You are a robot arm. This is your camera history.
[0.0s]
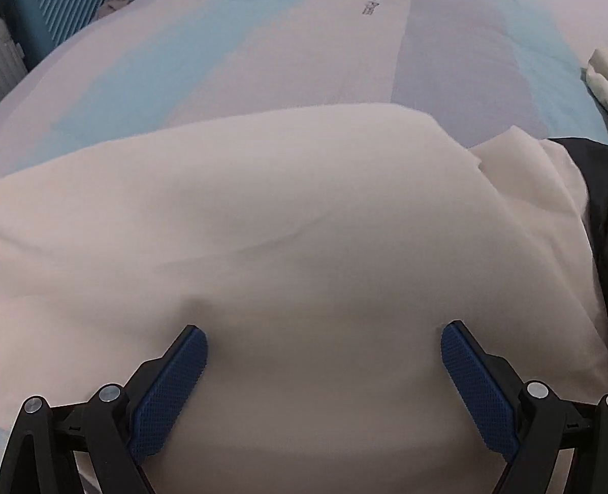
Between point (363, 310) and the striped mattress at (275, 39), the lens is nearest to point (363, 310).
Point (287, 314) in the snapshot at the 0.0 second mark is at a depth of 10.9 centimeters.
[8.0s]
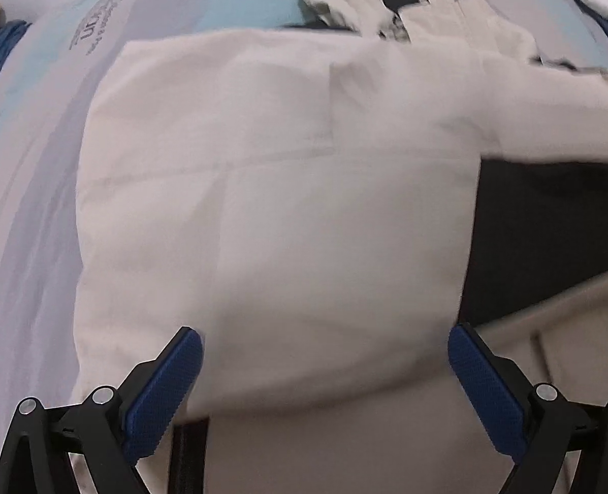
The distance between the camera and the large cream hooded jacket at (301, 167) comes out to 13.1 centimeters.
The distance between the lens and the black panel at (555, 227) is 11.9 centimeters.
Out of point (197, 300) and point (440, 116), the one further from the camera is point (440, 116).
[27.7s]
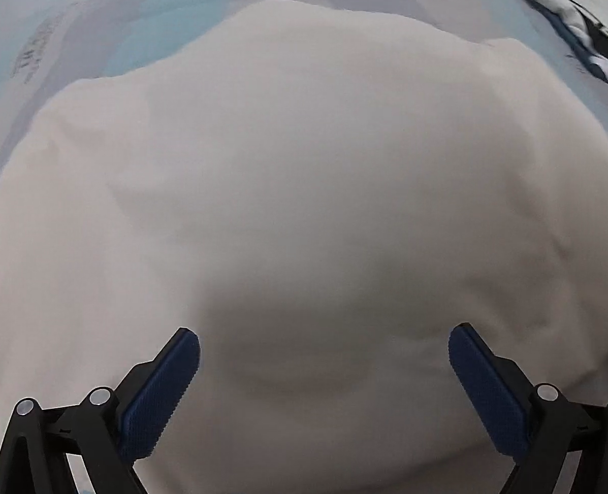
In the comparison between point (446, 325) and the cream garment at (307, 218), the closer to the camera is point (446, 325).
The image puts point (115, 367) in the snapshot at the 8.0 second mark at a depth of 10.5 centimeters.
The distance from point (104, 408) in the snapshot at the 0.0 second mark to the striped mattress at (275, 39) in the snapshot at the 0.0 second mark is 30.2 centimeters.
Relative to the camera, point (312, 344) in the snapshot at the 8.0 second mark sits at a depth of 11.2 centimeters.
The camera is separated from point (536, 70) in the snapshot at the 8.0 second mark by 16.4 centimeters.
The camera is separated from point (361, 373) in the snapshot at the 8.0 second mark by 11.0 centimeters.
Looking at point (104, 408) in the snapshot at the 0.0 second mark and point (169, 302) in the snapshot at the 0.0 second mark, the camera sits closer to point (104, 408) in the snapshot at the 0.0 second mark.
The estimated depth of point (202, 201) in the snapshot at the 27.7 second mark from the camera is 15.5 centimeters.
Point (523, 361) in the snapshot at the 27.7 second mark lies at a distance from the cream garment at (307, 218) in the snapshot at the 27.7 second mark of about 13.7 centimeters.
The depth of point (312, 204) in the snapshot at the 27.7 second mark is 15.6 centimeters.
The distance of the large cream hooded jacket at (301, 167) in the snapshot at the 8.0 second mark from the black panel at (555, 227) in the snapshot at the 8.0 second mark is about 13.0 centimeters.
